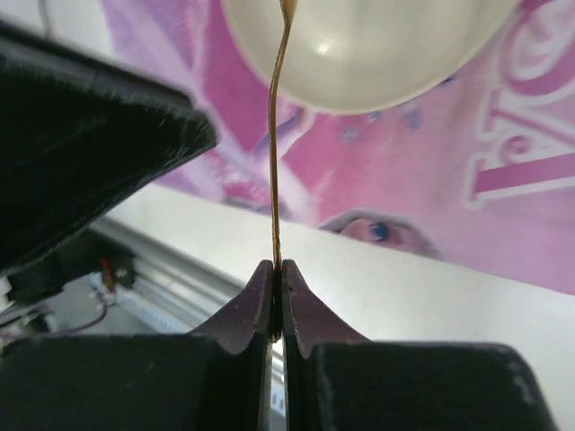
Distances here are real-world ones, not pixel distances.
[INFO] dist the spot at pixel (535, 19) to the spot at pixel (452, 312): 18.9 centimeters
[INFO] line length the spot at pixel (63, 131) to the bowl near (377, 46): 19.6 centimeters
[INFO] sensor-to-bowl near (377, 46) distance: 22.6 centimeters
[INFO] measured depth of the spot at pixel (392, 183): 25.0 centimeters
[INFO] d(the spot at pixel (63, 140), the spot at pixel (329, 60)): 19.6 centimeters
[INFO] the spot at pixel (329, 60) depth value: 24.7 centimeters
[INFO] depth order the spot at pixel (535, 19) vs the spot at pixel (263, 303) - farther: the spot at pixel (535, 19)
